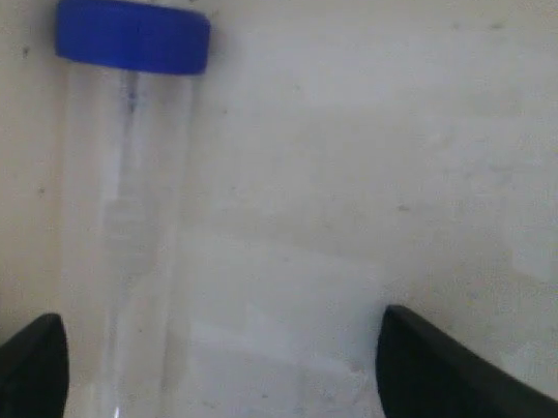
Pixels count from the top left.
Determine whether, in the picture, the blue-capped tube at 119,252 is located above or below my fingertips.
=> above
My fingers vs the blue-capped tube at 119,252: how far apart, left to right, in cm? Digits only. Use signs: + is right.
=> -2.9
